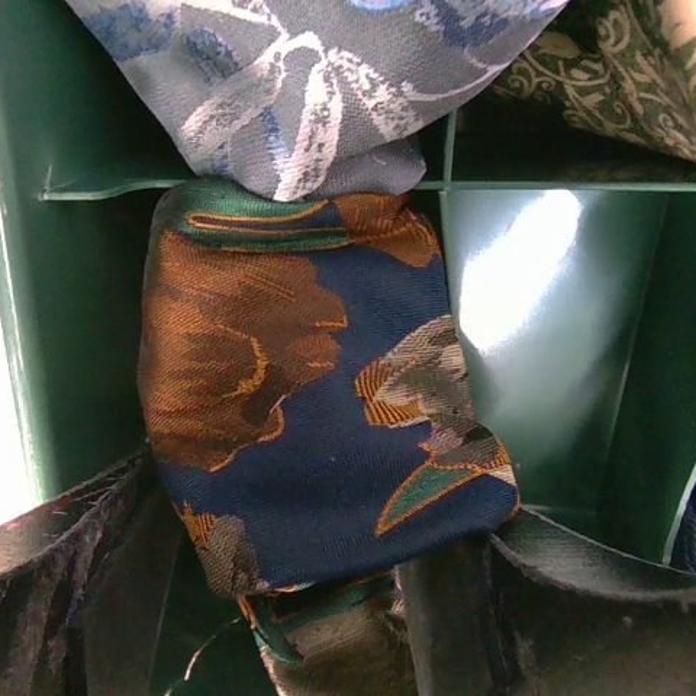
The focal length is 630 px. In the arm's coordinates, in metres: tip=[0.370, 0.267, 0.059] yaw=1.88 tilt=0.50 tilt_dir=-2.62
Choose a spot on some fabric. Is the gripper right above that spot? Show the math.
Fabric: pixel (290, 87)
Spot straight below the gripper: (299, 370)
Offset right in the picture ≈ 0.009 m
Offset up in the picture ≈ 0.076 m
Picture right, in the arm's axes = (cos(yaw), sin(yaw)) = (cos(1.88), sin(1.88)) = (-0.304, 0.953)
Picture up, in the arm's axes = (-sin(yaw), cos(yaw)) = (-0.953, -0.304)
Move = offset right × picture right + offset up × picture up = 0.009 × (-0.304, 0.953) + 0.076 × (-0.953, -0.304) = (-0.075, -0.015) m
New position = tip + move = (0.370, 0.267) + (-0.075, -0.015) = (0.295, 0.252) m
Length of the move = √((-0.075)² + (-0.015)²) = 0.076 m
Lined up (within 0.02 m)? 0.076 ≥ 0.02, so no
